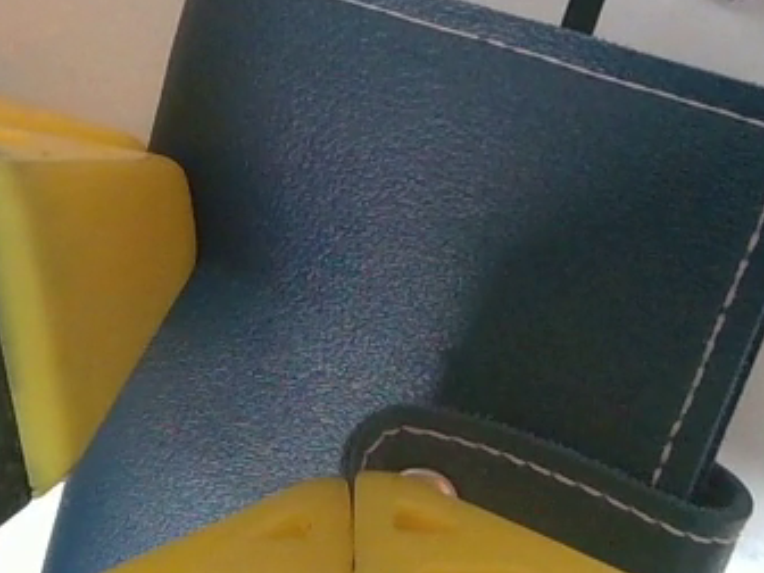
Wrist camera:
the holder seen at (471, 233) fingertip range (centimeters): 3.4
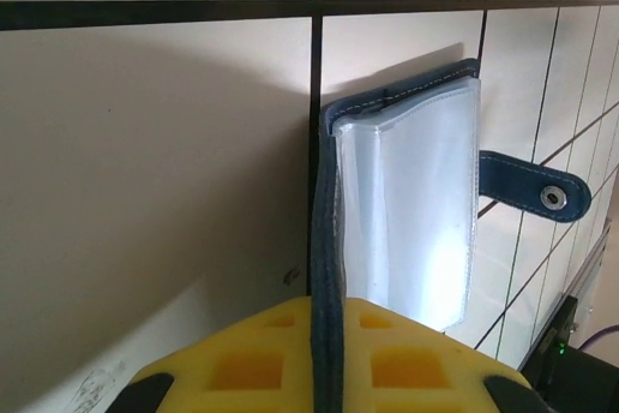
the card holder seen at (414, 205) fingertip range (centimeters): 6.2
